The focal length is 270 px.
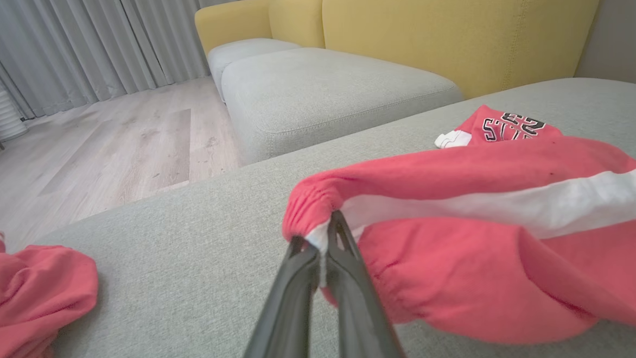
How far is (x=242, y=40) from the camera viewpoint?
253.1 centimetres

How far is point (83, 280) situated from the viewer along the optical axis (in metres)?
0.196

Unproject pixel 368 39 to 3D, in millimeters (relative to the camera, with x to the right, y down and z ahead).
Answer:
(211, -582, 1135)

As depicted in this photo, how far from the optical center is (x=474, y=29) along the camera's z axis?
2.242ft

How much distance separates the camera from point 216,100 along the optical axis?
222.7 centimetres

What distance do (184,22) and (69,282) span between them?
3566 millimetres

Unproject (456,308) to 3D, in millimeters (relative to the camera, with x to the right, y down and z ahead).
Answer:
(46, 43, 84)

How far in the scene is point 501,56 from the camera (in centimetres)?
64.8

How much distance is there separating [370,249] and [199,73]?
12.106 feet

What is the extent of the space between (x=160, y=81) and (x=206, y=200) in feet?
11.451

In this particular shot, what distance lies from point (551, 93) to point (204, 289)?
0.591 m

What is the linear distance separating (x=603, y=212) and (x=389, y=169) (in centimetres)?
14.7

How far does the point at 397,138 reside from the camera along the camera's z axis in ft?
1.176

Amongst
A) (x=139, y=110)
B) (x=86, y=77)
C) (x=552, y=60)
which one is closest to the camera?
(x=552, y=60)

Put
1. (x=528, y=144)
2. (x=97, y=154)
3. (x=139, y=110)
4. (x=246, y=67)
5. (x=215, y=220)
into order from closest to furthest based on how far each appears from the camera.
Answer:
(x=528, y=144)
(x=215, y=220)
(x=246, y=67)
(x=97, y=154)
(x=139, y=110)

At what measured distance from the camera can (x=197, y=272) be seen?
20.8 centimetres

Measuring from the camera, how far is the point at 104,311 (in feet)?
0.628

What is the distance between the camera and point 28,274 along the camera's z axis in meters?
0.172

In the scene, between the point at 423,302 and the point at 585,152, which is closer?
the point at 423,302

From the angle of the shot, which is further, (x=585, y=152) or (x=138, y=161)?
(x=138, y=161)

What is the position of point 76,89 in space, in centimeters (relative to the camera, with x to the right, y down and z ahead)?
(-260.5, -96.6, 284.1)

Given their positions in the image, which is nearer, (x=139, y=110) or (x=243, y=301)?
(x=243, y=301)

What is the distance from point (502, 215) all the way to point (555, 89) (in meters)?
0.503
